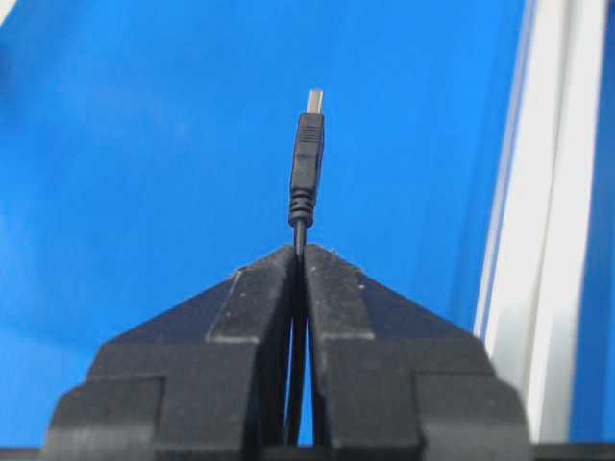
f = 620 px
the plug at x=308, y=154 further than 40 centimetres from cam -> No
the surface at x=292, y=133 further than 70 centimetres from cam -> No
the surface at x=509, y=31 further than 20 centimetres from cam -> Yes
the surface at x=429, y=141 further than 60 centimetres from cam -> No
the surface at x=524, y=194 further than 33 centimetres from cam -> No
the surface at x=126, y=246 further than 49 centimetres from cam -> No
